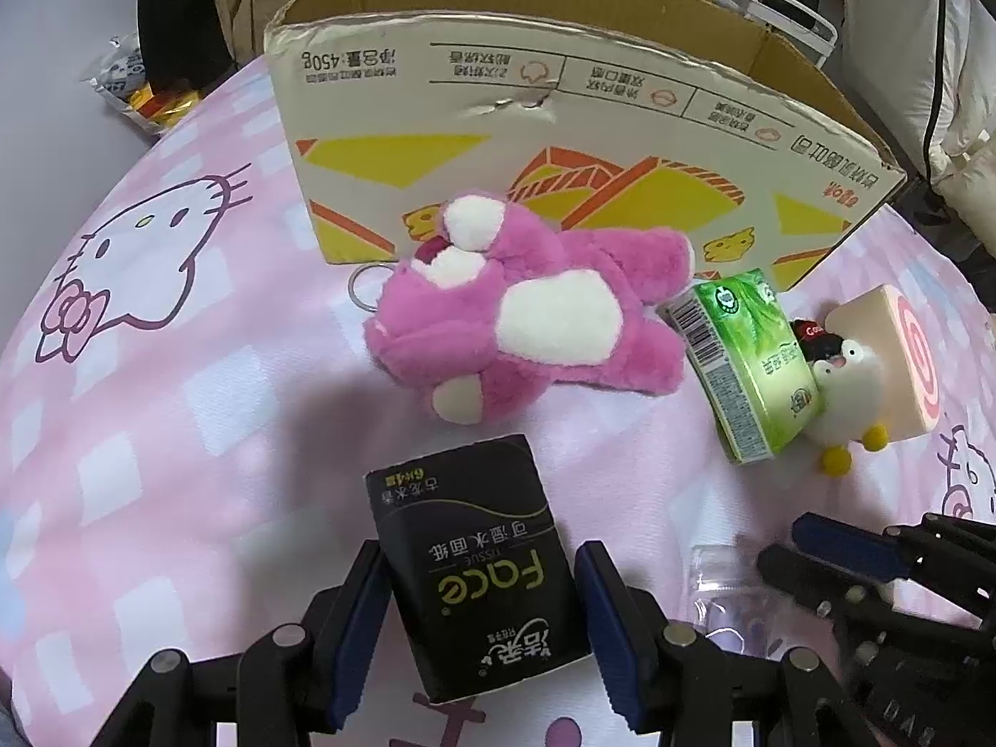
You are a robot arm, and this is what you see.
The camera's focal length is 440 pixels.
Which is nearer to bumping into the bottom border of the picture: the black tissue pack or the pink plush bear? -> the black tissue pack
In image coordinates where y increases downward, which object has the smaller y value: the pink plush bear or the black tissue pack? -> the pink plush bear
